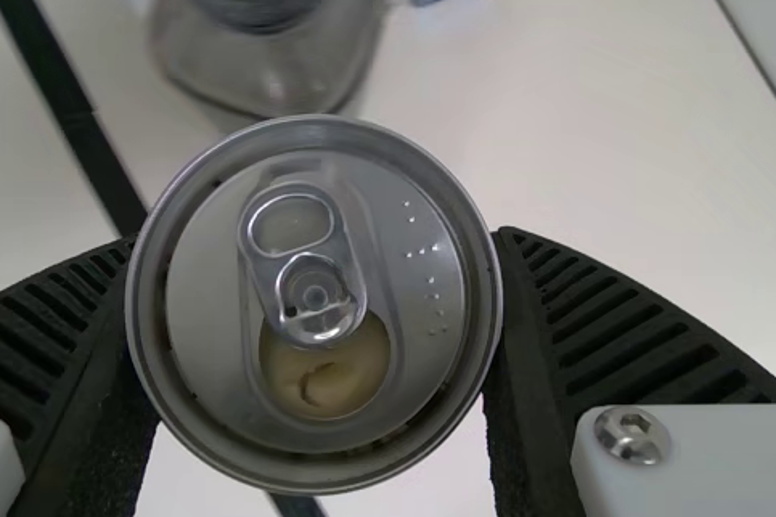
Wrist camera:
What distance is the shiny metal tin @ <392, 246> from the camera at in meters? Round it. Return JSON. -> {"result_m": 0.09}
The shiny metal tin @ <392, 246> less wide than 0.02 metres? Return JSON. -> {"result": false}
